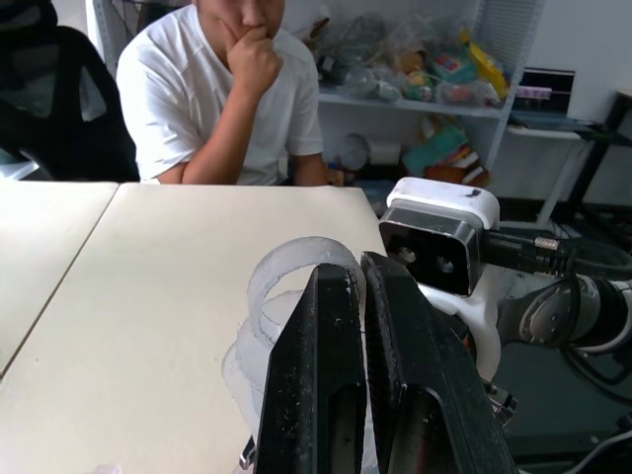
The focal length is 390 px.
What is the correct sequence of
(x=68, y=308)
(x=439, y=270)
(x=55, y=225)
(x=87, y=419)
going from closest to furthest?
(x=439, y=270), (x=87, y=419), (x=68, y=308), (x=55, y=225)

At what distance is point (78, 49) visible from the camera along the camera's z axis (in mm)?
1093

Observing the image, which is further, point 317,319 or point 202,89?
point 202,89

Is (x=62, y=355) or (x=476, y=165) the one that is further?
(x=476, y=165)

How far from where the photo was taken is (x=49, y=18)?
3.360ft

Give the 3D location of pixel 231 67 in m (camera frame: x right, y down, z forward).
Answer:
(-0.157, -0.318, 0.711)

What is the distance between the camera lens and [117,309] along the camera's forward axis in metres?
0.372

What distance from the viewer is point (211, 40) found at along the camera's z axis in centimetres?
74.1

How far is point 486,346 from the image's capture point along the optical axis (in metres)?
0.201

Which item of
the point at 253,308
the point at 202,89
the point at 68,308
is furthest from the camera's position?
the point at 202,89

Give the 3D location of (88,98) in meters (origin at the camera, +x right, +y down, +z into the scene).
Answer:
(-0.670, -0.418, 1.126)

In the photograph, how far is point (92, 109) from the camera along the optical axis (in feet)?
3.719

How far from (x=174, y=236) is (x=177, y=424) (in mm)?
267

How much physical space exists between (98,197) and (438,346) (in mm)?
607

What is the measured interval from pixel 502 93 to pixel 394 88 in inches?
16.61

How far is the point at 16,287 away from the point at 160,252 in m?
0.142

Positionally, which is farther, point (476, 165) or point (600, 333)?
point (476, 165)

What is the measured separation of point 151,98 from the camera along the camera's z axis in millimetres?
726

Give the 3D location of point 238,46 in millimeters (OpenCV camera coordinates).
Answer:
(-138, -342, 681)

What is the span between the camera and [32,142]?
994mm

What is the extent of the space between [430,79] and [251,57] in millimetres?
996

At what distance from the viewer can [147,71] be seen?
2.363 ft

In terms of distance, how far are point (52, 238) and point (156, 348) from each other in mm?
240
